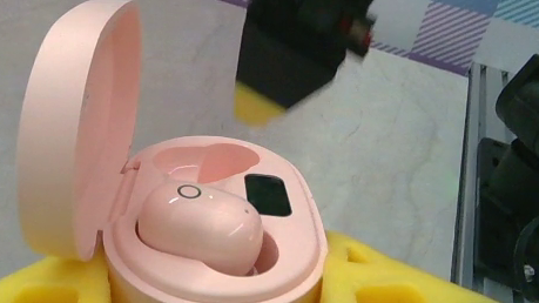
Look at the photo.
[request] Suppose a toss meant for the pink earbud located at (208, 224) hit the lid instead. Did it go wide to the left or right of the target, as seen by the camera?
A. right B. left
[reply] B.
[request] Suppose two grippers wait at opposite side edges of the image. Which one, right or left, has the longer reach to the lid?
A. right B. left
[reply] A.
